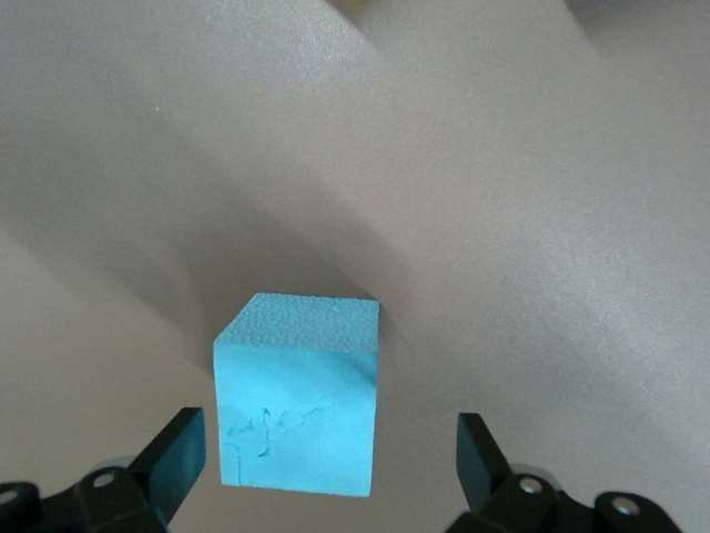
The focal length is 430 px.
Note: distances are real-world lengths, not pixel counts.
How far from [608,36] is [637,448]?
19.3 cm

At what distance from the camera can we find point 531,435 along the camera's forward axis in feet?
0.714

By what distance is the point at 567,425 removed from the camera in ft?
0.705

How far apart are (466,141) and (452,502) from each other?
187 millimetres

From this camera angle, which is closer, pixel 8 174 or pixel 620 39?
pixel 620 39

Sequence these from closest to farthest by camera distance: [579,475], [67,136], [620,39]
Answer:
[620,39], [67,136], [579,475]

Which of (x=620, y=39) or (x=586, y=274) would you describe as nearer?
(x=620, y=39)

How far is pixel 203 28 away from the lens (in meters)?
0.178

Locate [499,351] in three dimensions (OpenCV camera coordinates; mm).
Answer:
(68, 39, 207)

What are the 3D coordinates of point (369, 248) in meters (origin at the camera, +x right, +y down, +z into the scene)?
(0.005, -0.011, 0.198)

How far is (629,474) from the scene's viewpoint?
220 millimetres

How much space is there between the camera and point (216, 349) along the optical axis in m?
0.151

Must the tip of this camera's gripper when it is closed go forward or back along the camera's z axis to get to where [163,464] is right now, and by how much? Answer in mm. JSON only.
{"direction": "back", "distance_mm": 45}

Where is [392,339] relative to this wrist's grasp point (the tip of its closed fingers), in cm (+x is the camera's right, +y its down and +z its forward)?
(2.7, -2.9, 4.5)

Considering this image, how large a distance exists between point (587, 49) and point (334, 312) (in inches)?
5.87

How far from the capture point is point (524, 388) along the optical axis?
0.211 meters

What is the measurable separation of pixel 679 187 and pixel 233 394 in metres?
0.202

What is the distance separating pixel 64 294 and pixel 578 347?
25.3 centimetres

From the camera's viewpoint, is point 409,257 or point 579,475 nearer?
point 409,257

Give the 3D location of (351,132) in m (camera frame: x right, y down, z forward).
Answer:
(-0.003, -0.060, 0.185)

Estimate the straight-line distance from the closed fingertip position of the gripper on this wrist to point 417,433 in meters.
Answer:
0.074

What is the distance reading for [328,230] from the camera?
19.7 centimetres

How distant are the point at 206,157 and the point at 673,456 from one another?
0.889 feet

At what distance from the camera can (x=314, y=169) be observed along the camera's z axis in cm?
19.0

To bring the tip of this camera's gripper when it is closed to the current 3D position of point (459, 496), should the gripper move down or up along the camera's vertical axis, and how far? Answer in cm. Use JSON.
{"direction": "down", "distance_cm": 5.9}

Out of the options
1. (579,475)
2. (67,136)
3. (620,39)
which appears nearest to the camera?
(620,39)

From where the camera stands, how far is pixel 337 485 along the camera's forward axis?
0.536 ft
